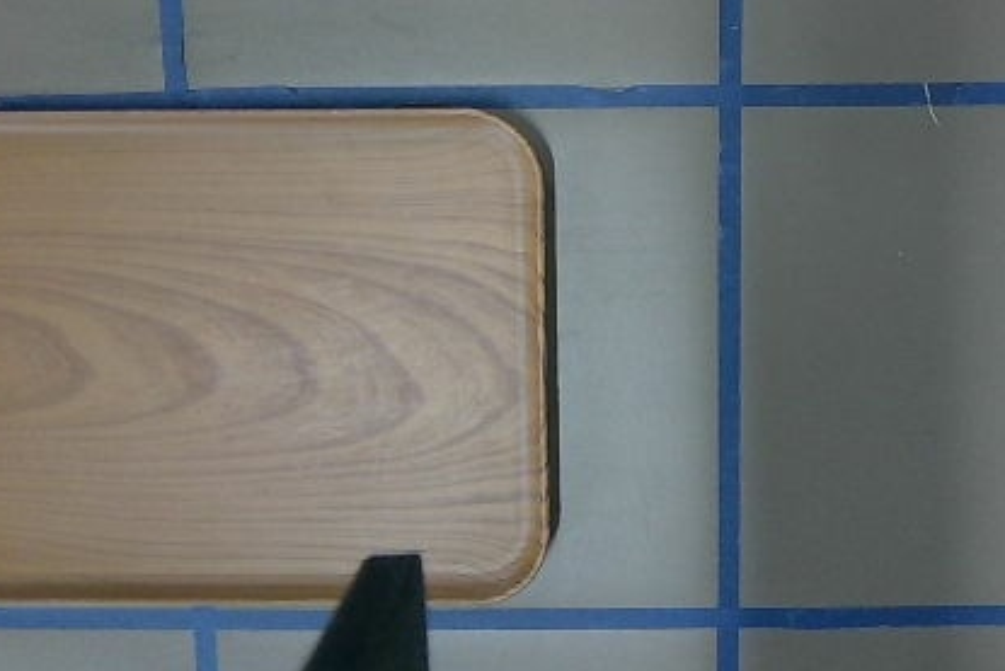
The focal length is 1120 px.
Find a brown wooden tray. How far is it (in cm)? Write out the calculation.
Position in the image: (207, 345)
Endpoints: (222, 115), (222, 601)
Apparent size = 601 − 115 = 486 px
Physical size ≈ 22.3 cm
Distance from the camera = focal length × physical size / apparent size = 1120 × 22.3 / 486 = 51.4 cm
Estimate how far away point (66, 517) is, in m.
0.511
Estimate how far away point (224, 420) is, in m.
0.506
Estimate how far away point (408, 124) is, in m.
0.492
